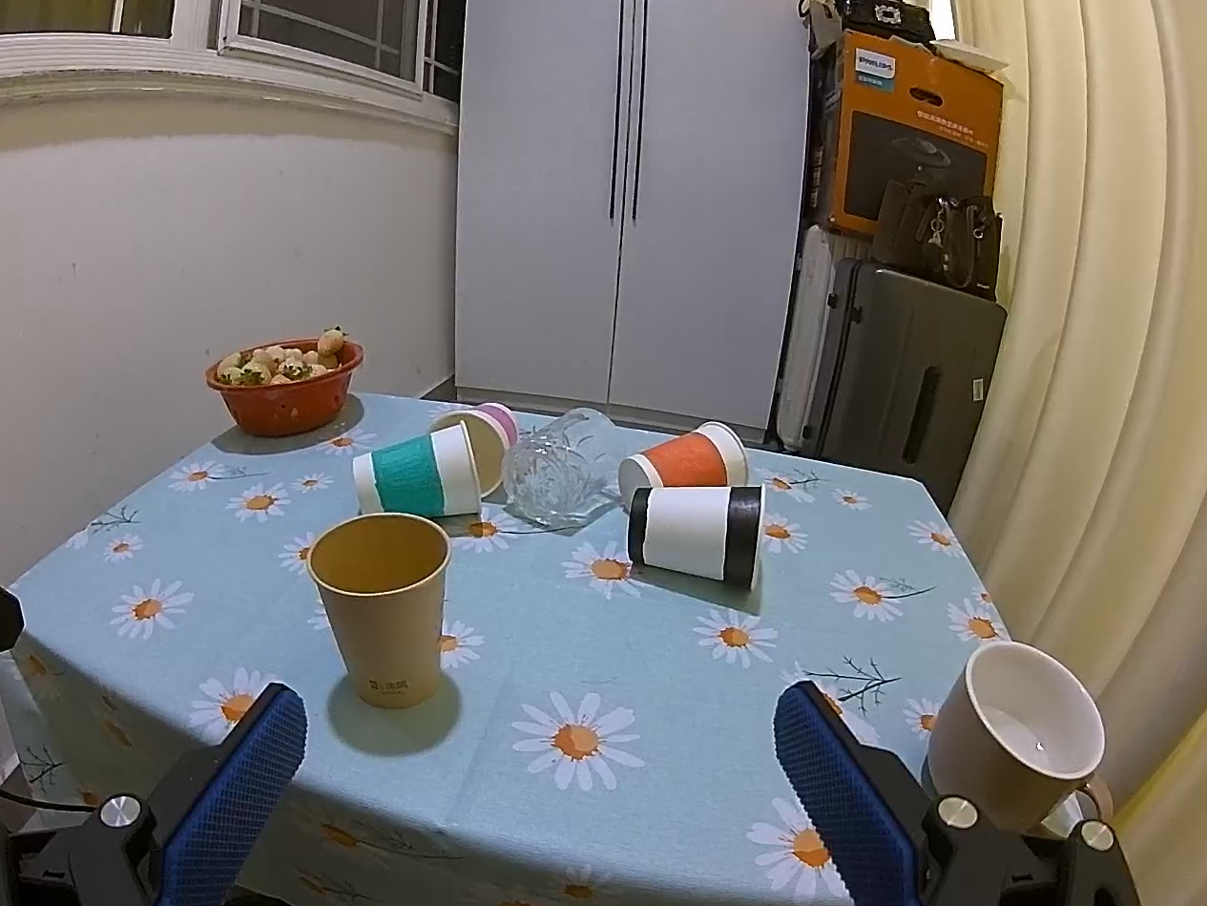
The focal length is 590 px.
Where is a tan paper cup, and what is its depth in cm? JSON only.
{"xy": [376, 569], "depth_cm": 30.4}
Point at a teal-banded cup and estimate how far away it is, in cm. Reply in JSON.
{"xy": [428, 474], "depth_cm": 42.4}
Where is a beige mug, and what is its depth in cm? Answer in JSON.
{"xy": [985, 759], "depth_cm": 19.4}
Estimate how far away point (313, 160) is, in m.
0.954
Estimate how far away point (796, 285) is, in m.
1.447
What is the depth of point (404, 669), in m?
0.281
